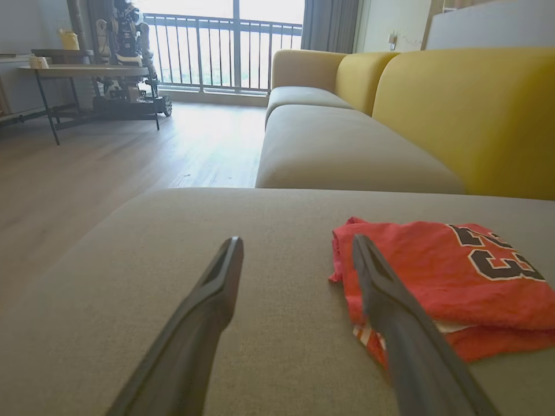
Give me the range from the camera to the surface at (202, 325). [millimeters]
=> 71 millimeters
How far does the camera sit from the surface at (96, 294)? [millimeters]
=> 301 millimeters
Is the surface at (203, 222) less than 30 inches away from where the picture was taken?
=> yes
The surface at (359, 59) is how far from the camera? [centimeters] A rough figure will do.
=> 199 centimeters
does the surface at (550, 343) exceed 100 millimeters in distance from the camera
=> yes
